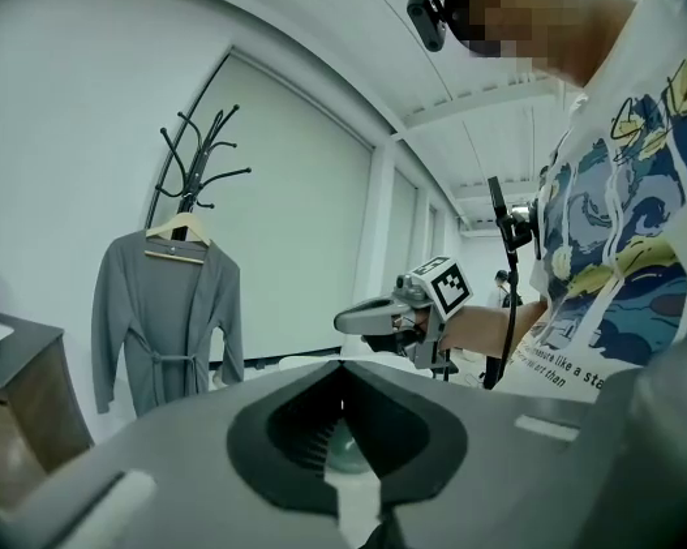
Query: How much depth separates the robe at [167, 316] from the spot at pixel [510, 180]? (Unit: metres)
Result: 1.48
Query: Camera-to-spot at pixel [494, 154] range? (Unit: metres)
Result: 1.66
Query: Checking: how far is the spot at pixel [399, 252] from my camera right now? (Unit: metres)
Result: 2.12
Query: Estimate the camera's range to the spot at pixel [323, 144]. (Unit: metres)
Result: 1.35
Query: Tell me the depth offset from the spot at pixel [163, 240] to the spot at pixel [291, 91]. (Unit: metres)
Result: 0.62
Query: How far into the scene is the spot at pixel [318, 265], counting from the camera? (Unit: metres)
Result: 1.44
